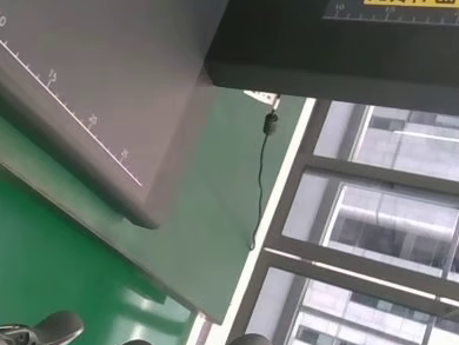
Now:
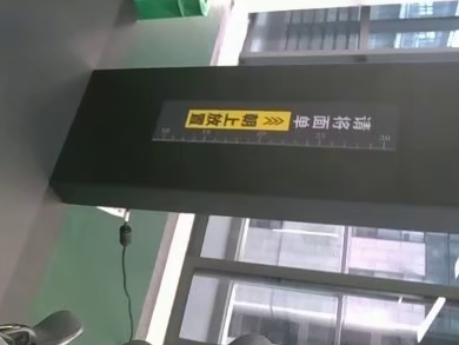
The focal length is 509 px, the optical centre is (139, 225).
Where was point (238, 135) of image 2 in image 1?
[430, 14]
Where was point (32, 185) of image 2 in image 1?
[186, 65]
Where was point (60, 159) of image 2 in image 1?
[216, 36]
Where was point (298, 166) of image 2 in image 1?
out of view
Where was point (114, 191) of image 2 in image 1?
[270, 75]
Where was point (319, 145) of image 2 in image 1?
out of view
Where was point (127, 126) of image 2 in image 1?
[294, 0]
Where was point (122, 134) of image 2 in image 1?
[288, 10]
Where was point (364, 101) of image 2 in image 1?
out of view
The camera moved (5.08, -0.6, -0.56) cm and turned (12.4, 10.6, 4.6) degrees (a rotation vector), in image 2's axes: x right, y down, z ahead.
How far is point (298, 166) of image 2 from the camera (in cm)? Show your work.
Same point in image 1: out of view, so can't triangulate
Depth by eye ≈ 43.7 cm
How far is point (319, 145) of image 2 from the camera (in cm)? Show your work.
Same point in image 1: out of view, so can't triangulate
Depth by eye ≈ 44.4 cm
